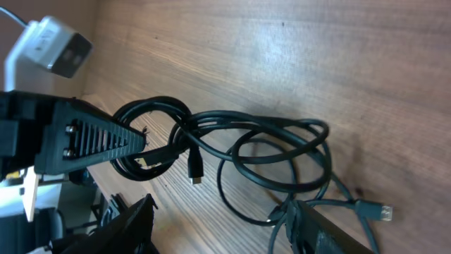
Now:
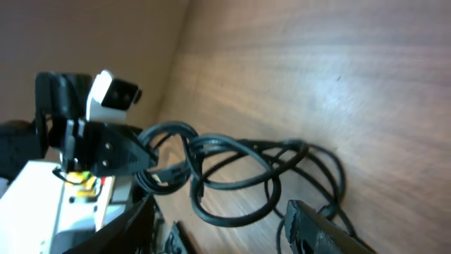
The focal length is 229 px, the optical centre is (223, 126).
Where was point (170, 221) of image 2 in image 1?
[108, 195]
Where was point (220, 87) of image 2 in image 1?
[154, 40]
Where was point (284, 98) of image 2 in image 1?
[225, 49]
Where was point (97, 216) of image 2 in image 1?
[26, 200]
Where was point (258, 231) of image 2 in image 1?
[200, 192]
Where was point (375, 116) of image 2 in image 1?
[317, 64]
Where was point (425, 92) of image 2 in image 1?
[365, 36]
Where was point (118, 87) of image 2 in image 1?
moved
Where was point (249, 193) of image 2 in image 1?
hidden
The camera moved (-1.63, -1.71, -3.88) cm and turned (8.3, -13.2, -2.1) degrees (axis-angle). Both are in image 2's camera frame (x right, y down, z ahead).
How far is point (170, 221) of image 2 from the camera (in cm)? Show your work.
In image 1: (108, 195)
Lens distortion: small
Without the rotation = (108, 195) rotated by (-8.3, 13.2, 2.1) degrees = (161, 222)
Disparity in x = 161 - 170 = -9 px, too small to triangulate
Estimated depth: about 68.4 cm
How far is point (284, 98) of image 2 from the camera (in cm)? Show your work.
In image 1: (225, 49)
Lens distortion: small
Without the rotation = (225, 49) rotated by (-8.3, 13.2, 2.1) degrees = (280, 84)
Disparity in y = 84 - 98 = -14 px
Pixels from centre = 84 - 126 = -42 px
Depth = (focal length * move down - pixels from centre * move ahead) / disparity = (229 * (-1.71) - (-42) * (-3.88)) / (-14) = (-391.59 - 162.96) / (-14) = -554.55 / (-14) = 39.6 cm
